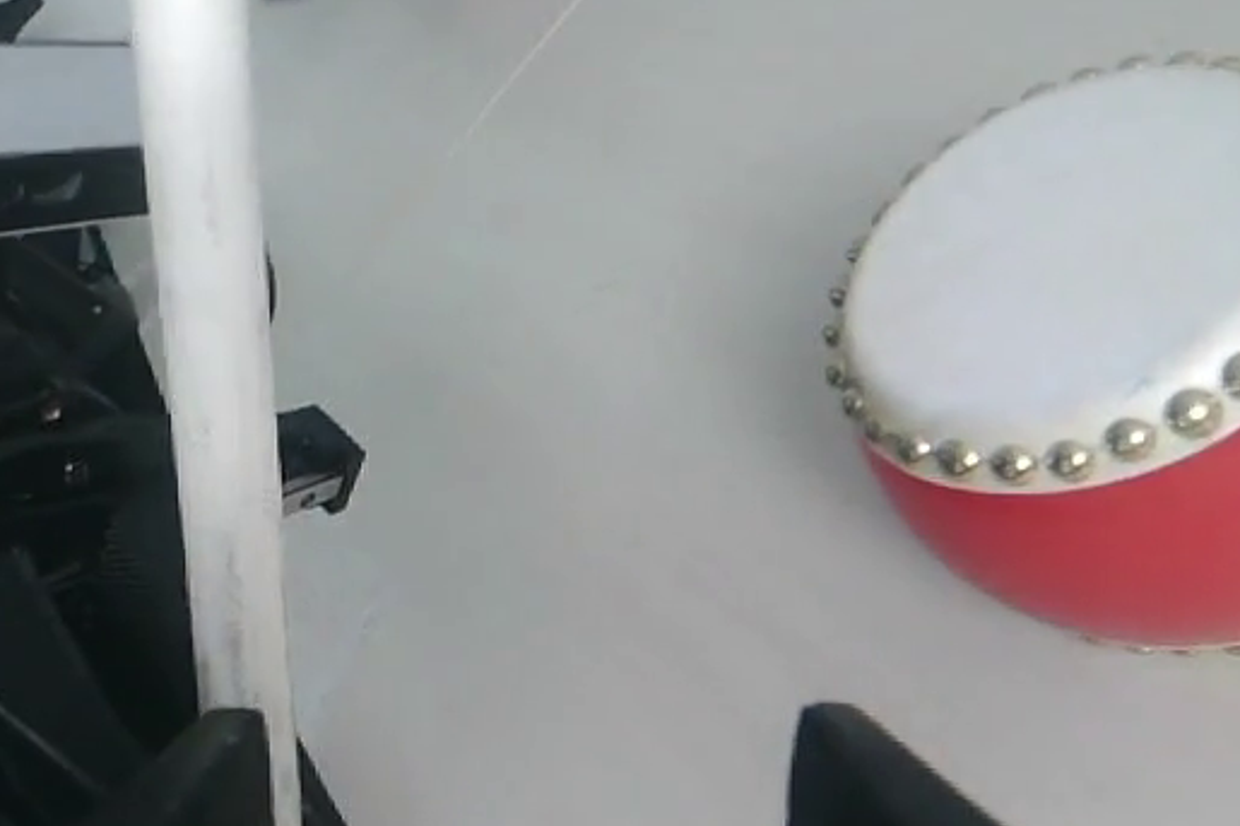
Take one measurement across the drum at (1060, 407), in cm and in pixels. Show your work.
Real span ≈ 12.8 cm
Opposite edges: (1060, 85), (1060, 624)
Span in pixels = 624 - 85 = 539 px
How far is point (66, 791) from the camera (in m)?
0.182
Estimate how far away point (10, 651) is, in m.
0.193
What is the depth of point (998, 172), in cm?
28.5
